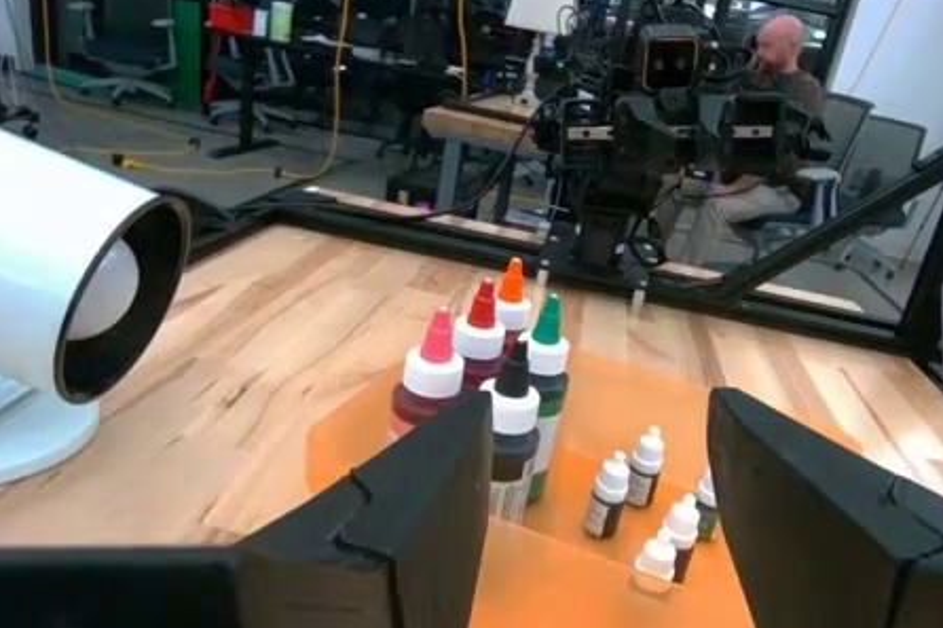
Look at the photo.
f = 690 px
required lateral move for the bottle located at (512, 392) - Left
the cap located at (650, 455) fingertip range - 31.0 centimetres
the bottle located at (512, 392) distance along gripper axis - 18.6 centimetres
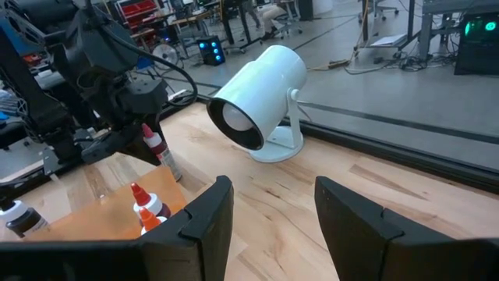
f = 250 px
required lateral move for the red-capped food coloring bottle located at (158, 145) - Left
the dark bottle located at (23, 219) fingertip range - 42.0 centimetres
the red-capped food coloring bottle located at (158, 145) distance along gripper axis - 29.8 centimetres
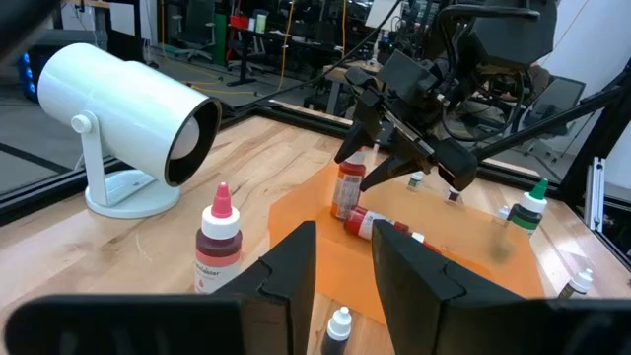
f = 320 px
required lateral move for the pink-capped bottle - Left
the white cap located at (338, 329) fingertip range - 16.0 centimetres
the pink-capped bottle distance along gripper axis - 10.7 centimetres
